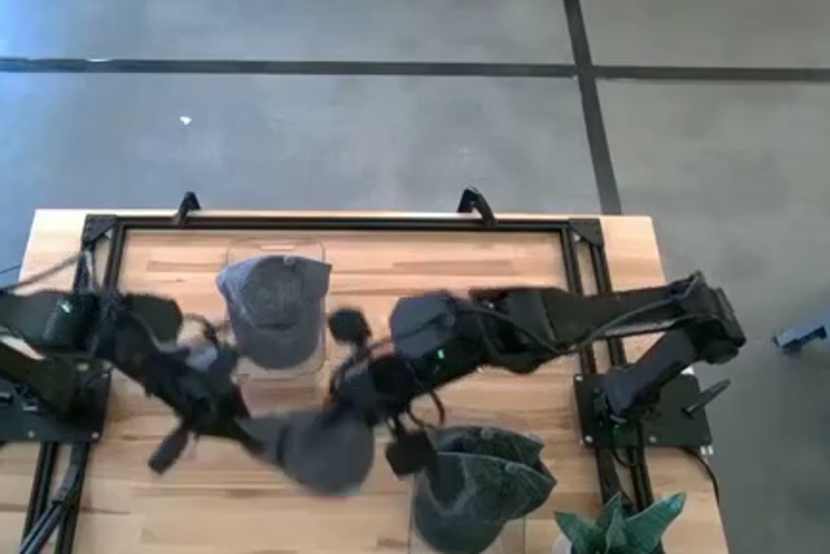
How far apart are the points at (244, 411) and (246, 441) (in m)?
0.035
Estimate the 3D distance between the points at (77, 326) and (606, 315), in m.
0.534
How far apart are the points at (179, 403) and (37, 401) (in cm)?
35.2
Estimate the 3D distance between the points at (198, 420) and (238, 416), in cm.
5.4
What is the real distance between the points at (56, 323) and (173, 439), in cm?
17.2
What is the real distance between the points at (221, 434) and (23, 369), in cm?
36.5
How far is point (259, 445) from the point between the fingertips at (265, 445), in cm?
0.9
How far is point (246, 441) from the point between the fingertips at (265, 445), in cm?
2.3
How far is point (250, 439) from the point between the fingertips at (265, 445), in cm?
2.3
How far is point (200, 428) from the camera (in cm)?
66.0
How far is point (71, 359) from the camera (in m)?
0.635
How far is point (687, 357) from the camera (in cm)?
70.8
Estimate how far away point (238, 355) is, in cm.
70.0
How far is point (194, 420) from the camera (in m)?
0.654
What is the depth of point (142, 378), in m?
0.657
